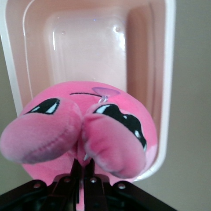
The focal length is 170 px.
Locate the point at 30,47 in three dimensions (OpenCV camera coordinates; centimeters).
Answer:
(-14.4, -11.2, 32.0)

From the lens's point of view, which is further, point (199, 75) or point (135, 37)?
point (199, 75)

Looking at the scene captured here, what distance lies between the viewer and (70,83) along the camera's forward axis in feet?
0.66

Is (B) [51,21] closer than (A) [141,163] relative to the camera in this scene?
No

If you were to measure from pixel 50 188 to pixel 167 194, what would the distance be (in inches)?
19.42

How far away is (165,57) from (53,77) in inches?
9.34

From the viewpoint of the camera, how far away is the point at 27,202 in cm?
9.7

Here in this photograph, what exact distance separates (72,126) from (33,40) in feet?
0.89

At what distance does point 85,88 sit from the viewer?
188 mm

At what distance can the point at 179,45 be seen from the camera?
0.37 meters

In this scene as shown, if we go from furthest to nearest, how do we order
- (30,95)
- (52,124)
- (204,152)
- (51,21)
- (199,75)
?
(204,152), (199,75), (51,21), (30,95), (52,124)

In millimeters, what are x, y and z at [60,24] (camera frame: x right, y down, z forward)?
(-93, -166, 342)

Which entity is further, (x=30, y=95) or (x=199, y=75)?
(x=199, y=75)

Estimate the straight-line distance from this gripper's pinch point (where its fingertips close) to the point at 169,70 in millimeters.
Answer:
184

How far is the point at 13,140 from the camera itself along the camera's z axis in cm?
10.7

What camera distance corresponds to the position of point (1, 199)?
95 millimetres

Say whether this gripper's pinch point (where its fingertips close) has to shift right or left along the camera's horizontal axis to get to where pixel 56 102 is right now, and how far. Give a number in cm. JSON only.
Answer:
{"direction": "left", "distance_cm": 2.0}

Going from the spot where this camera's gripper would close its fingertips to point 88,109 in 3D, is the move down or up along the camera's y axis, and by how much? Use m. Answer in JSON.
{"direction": "up", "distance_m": 0.057}

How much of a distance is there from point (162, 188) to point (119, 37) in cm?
42.8

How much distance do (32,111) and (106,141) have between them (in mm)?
61

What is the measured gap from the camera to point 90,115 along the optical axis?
0.439ft

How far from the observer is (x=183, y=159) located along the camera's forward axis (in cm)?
46.6

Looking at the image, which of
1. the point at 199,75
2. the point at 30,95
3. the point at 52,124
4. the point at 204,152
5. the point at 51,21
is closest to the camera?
the point at 52,124

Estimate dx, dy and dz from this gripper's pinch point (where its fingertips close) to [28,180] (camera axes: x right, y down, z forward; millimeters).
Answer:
(-200, 151, 302)

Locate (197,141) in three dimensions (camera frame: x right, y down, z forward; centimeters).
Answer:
(23.7, 9.4, 45.0)

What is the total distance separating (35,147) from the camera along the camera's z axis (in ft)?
0.37

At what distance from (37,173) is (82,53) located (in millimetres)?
263
